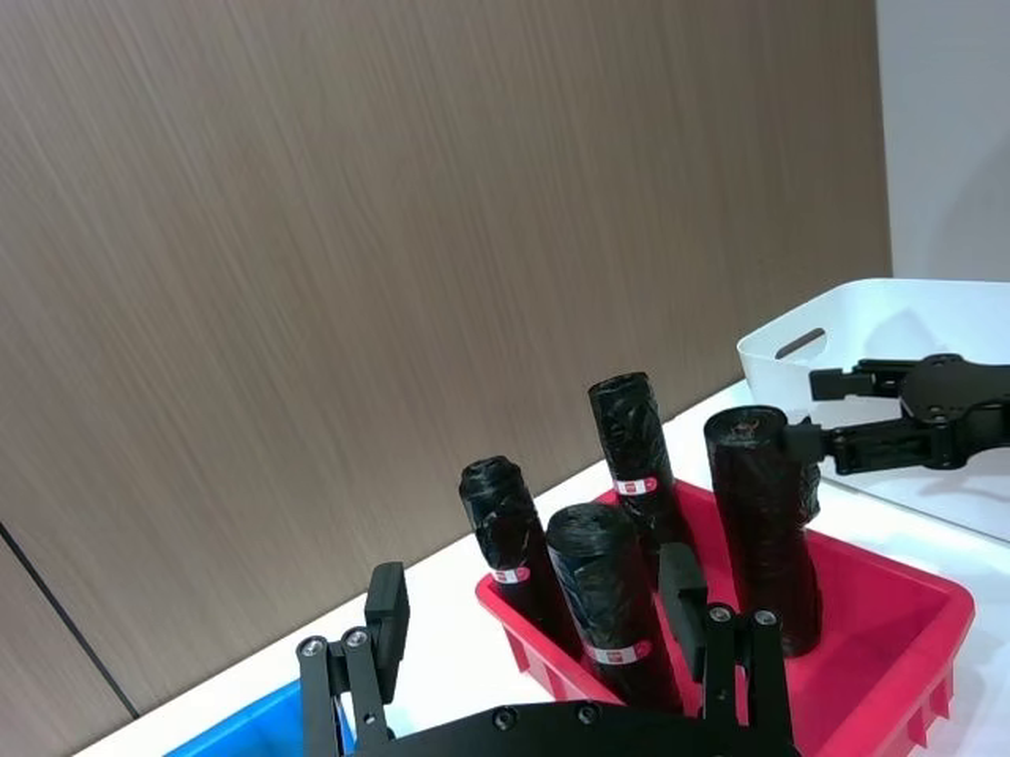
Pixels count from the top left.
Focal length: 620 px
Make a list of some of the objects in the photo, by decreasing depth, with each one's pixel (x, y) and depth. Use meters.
1. white plastic basket: [894, 319]; 0.612 m
2. red plastic basket: [879, 674]; 0.354 m

